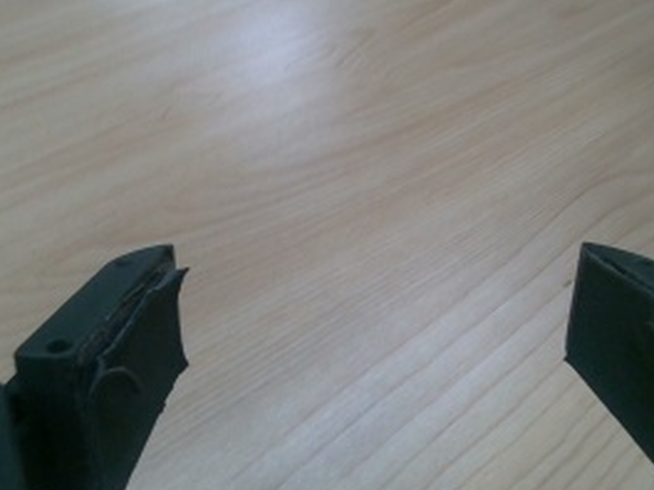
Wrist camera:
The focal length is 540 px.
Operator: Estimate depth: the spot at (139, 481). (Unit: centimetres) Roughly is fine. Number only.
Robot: 16
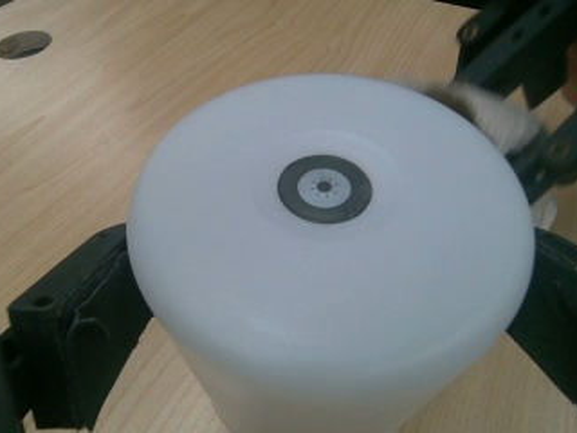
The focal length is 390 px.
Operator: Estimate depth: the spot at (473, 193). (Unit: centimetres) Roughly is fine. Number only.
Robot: 7
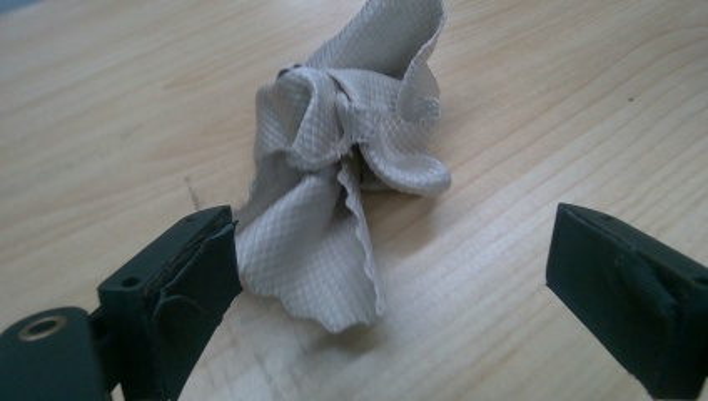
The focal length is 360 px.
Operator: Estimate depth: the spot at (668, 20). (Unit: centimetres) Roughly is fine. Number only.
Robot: 22
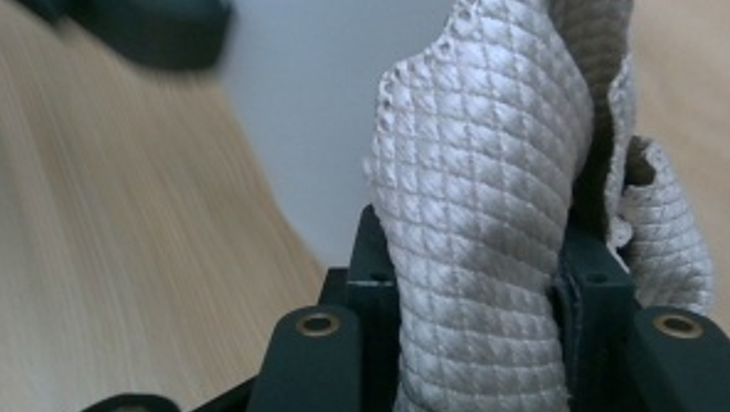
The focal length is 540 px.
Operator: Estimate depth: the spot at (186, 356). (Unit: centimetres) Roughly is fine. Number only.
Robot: 16
